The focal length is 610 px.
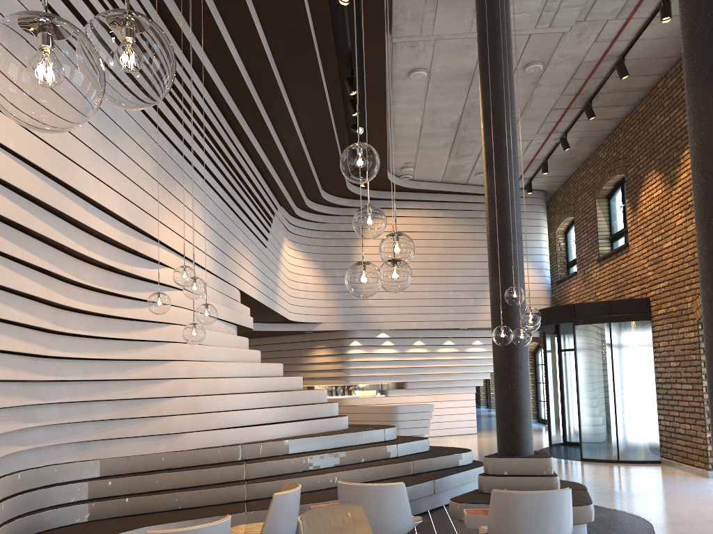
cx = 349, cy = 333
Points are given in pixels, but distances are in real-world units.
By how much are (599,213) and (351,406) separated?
23.0 feet

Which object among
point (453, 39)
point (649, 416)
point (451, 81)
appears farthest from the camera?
point (649, 416)

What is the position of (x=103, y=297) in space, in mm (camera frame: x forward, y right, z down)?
(5094, -2041, -300)

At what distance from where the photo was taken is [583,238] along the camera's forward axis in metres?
13.7

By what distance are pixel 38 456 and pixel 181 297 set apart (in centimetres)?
198

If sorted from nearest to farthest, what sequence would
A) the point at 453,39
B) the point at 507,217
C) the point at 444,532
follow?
the point at 444,532 < the point at 507,217 < the point at 453,39

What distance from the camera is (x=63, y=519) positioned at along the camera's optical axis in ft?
17.2

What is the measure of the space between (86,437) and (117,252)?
171 centimetres

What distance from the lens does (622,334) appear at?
34.2ft

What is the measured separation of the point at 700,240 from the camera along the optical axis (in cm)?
227

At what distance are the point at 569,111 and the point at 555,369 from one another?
17.5ft

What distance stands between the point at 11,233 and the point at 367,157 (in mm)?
2331

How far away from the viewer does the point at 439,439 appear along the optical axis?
15309mm

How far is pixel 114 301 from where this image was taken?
5.26 m

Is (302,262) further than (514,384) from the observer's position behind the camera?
Yes

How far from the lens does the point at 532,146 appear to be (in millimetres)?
12403

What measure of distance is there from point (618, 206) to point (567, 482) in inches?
298

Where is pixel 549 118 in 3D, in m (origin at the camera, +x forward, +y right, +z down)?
(11.08, 3.62, -3.88)

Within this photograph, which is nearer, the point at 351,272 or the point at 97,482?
the point at 351,272

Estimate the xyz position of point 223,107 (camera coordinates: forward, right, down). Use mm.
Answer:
(8178, -1672, -3014)

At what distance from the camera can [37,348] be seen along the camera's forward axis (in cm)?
434

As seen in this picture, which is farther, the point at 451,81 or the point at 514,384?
the point at 451,81

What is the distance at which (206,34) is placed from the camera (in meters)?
6.78
